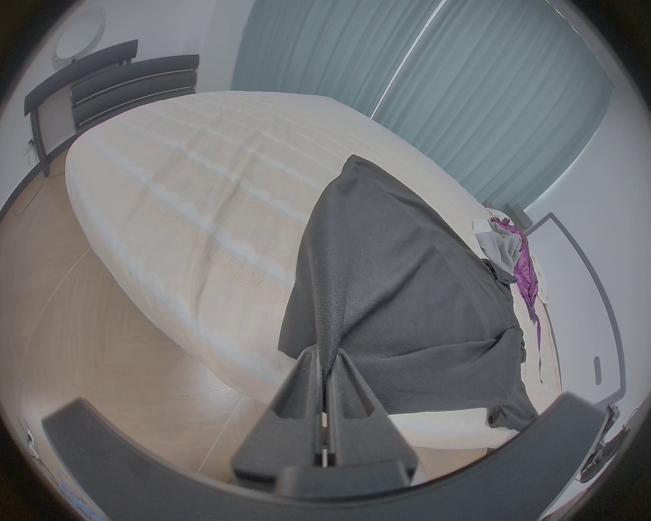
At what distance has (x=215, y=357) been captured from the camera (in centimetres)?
11.4

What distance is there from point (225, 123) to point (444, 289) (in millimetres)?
490

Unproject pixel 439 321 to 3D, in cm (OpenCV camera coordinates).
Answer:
(13.7, 7.3, 18.2)

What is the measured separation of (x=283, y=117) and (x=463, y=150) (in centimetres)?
157.8

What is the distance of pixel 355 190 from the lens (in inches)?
10.44

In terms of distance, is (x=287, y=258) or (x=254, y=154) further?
(x=254, y=154)

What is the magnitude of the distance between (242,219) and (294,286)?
0.296 feet

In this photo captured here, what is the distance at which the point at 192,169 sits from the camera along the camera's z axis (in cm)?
17.9

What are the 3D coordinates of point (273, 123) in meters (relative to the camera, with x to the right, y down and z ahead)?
(-0.122, -0.324, 0.341)

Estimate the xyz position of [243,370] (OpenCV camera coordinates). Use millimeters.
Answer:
(-63, 84, 114)

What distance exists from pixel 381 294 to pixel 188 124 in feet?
1.450

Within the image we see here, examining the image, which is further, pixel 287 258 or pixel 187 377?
pixel 187 377

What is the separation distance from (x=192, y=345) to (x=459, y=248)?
0.460 m

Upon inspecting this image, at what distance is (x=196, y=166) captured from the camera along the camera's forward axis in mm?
185

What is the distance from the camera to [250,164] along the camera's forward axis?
225 mm

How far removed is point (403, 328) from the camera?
161mm

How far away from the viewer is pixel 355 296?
158 millimetres

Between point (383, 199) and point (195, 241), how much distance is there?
0.908 ft

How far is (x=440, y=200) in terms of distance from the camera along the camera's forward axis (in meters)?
0.493

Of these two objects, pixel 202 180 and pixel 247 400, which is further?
pixel 247 400

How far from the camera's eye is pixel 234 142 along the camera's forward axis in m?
0.242

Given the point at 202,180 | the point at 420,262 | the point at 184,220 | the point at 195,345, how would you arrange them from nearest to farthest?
the point at 195,345 < the point at 184,220 < the point at 202,180 < the point at 420,262

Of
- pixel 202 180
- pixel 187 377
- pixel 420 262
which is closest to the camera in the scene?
pixel 202 180
